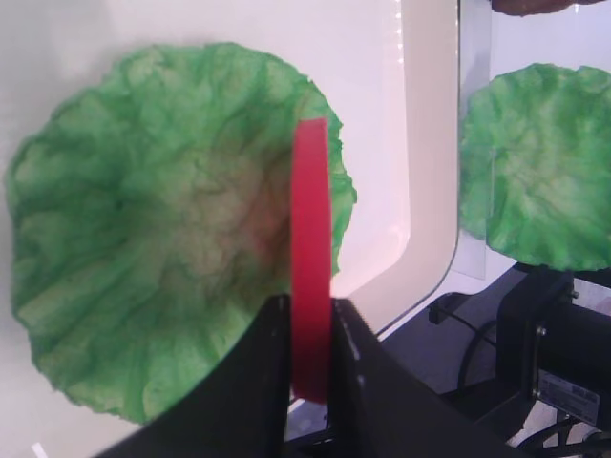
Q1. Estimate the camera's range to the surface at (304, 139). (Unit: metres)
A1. Approximately 0.112 m

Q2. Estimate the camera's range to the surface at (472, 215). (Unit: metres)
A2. Approximately 0.278 m

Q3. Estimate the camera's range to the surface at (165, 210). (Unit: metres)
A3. Approximately 0.141 m

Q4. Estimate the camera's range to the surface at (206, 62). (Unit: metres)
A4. Approximately 0.136 m

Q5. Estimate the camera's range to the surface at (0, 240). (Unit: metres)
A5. Approximately 0.130 m

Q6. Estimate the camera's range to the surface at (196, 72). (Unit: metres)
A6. Approximately 0.135 m

